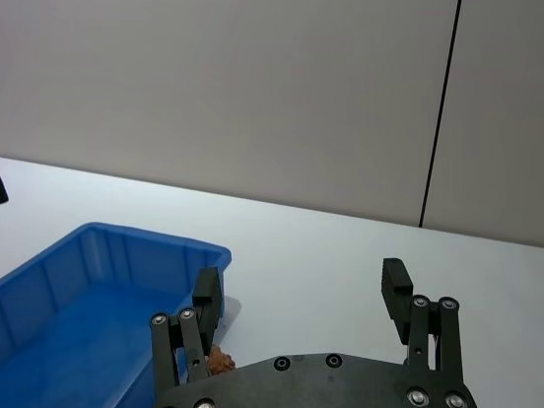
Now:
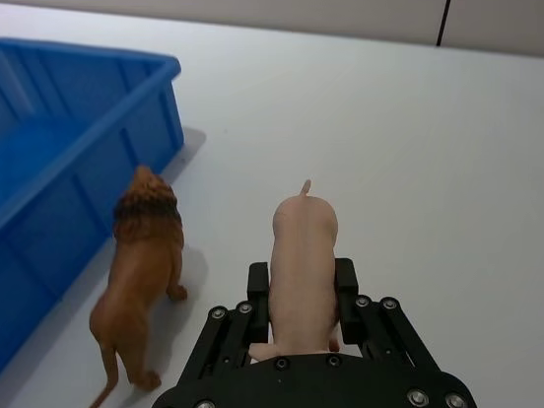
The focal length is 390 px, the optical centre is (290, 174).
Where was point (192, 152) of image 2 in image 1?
[231, 319]
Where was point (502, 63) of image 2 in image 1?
[471, 244]
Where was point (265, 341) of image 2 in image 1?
out of view
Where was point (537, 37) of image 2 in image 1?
[496, 226]
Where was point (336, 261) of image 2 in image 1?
out of view
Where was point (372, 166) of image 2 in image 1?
[374, 337]
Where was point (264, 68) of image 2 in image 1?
[284, 242]
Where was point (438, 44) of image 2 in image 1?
[420, 225]
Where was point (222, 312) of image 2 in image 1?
out of view
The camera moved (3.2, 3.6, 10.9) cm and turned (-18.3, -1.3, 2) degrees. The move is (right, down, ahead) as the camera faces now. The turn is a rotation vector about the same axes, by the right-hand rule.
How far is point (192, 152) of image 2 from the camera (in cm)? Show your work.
Match in image 1: (231, 319)
Lens distortion: small
Without the rotation = (231, 319) rotated by (18.3, 1.3, -2) degrees = (246, 190)
Shift in x = 246 - 192 = 54 px
Pixels from centre = 246 - 290 = -44 px
Depth = (focal length · move right - pixels from centre · move ahead) / shift = (390 · 3.2 - (-44) · 10.9) / 54 = (1248 - (-479.6)) / 54 = 1727.6 / 54 = 32.0 cm
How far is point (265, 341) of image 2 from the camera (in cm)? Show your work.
Match in image 1: out of view, so can't triangulate
Estimated depth ≈ 14.4 cm
